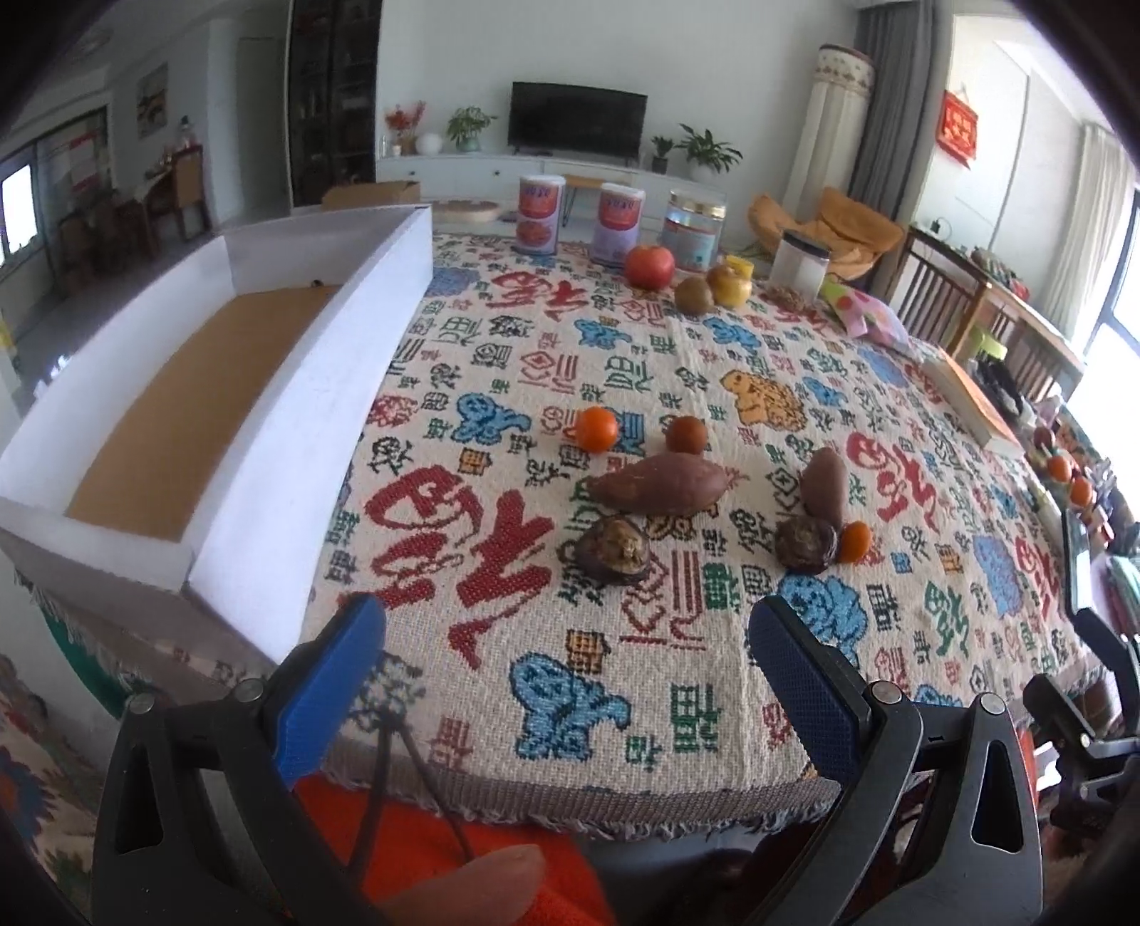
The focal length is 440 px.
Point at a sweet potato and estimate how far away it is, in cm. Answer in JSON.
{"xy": [667, 484], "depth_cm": 26.2}
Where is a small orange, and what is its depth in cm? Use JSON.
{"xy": [596, 429], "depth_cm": 30.0}
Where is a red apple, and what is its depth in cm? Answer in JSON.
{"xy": [650, 265], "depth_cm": 51.5}
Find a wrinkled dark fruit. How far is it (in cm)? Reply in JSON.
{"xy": [805, 541], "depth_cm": 25.3}
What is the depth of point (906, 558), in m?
0.278
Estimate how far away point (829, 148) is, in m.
1.777
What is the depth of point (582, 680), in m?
0.206
